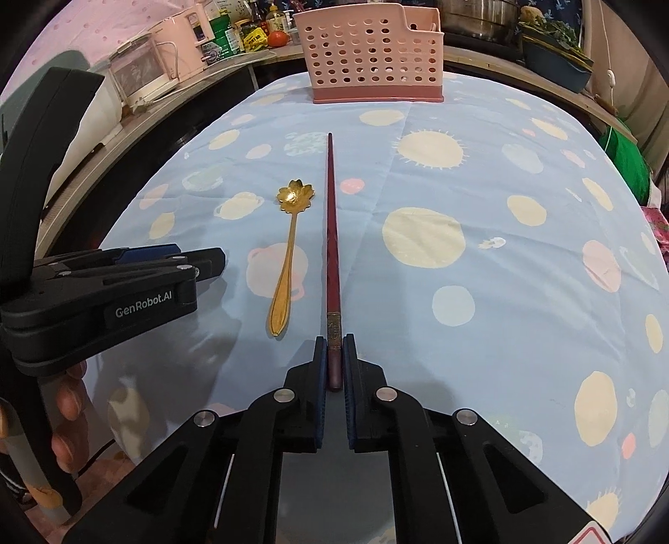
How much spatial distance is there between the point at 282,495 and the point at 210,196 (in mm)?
242

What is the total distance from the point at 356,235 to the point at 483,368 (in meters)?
0.109

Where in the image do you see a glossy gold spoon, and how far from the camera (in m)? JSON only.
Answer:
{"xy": [289, 251], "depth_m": 0.167}

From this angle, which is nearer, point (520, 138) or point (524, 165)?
point (524, 165)

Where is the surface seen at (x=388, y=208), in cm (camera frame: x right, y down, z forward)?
(3.6, -5.1, 17.4)

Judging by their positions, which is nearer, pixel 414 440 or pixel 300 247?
pixel 414 440

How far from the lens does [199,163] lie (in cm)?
26.5

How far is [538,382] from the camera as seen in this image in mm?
98

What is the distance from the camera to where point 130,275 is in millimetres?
67

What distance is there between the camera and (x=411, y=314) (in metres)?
0.132

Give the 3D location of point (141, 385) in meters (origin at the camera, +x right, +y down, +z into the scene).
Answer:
(-0.133, 0.071, 0.129)

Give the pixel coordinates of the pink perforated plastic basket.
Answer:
[368,55]

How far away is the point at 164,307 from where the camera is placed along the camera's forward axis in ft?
0.264

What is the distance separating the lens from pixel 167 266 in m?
0.087

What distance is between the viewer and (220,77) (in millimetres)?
396

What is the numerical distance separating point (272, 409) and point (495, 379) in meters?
0.106

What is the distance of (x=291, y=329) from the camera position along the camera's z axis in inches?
5.43

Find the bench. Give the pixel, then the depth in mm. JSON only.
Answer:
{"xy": [523, 293], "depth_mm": 125}

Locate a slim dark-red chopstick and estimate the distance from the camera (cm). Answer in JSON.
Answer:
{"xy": [333, 234], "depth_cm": 16.3}

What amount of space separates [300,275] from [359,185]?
89mm
